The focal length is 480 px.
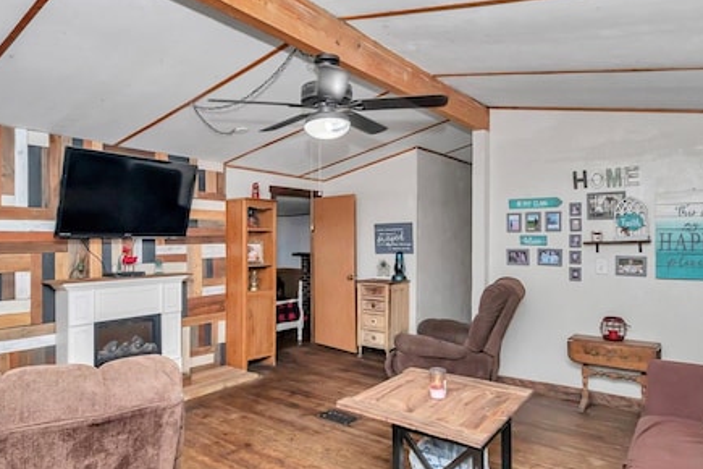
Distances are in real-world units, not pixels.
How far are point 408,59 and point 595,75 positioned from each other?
1.22 metres

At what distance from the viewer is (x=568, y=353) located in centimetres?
427

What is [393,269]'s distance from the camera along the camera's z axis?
19.9 ft

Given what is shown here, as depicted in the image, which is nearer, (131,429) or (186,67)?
(131,429)

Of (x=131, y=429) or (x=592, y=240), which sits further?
(x=592, y=240)

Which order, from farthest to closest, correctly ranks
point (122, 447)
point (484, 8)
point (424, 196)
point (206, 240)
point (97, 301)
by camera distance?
1. point (424, 196)
2. point (206, 240)
3. point (97, 301)
4. point (484, 8)
5. point (122, 447)

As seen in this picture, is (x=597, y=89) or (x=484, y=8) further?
(x=597, y=89)

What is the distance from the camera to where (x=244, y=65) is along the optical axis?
10.8ft

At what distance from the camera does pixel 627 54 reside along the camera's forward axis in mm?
2794

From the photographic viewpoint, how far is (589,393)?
165 inches

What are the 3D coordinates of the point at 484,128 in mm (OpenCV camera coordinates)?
(1258, -1016, 4697)

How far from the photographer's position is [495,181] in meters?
4.79

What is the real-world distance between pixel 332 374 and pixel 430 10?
12.1ft

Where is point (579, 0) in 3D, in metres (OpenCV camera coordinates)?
(1.01, -1.04, 2.20)

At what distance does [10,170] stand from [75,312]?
1223mm

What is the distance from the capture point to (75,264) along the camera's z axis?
4026 mm

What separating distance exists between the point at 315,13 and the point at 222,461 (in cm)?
276

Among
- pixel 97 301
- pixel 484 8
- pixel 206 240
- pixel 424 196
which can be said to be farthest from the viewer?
pixel 424 196

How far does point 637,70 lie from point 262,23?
231cm

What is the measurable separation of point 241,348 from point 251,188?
6.01 feet

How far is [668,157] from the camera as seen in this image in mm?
3994

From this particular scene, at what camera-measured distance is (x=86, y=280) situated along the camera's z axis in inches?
156

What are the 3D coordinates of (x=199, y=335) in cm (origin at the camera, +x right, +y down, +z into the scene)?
(-162, 107, 502)
